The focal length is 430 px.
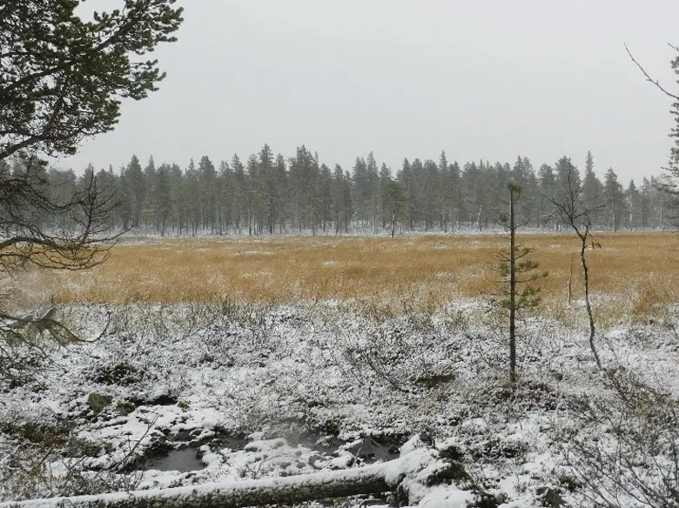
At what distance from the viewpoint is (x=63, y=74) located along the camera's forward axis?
5.48m

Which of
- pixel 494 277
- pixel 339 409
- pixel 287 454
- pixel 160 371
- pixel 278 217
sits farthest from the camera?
pixel 278 217

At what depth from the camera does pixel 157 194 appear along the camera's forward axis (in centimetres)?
7350

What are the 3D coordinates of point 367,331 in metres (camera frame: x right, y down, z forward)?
(0.74, 2.03, 11.16)

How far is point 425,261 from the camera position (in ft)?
75.2

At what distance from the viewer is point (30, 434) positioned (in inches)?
289

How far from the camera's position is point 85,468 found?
606 cm

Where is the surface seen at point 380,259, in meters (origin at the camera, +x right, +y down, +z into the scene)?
(2.34, 0.32, 24.22)

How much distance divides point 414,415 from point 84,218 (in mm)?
6384

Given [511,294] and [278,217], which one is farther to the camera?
[278,217]

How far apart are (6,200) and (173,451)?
15.0ft

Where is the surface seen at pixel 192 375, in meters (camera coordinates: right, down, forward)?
(-3.35, 2.77, 9.77)

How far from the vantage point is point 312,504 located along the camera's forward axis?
197 inches

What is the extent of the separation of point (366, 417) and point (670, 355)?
6721 millimetres

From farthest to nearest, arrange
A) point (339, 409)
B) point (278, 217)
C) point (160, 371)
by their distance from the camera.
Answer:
1. point (278, 217)
2. point (160, 371)
3. point (339, 409)

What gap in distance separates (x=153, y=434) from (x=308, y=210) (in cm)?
6946

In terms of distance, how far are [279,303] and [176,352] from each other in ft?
13.8

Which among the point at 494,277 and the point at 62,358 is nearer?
the point at 62,358

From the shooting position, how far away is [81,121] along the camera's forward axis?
19.2 feet

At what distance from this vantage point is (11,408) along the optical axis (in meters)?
7.98

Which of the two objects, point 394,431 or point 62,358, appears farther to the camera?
point 62,358

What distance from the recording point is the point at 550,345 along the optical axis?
9953 mm

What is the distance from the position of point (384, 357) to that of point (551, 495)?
557 centimetres
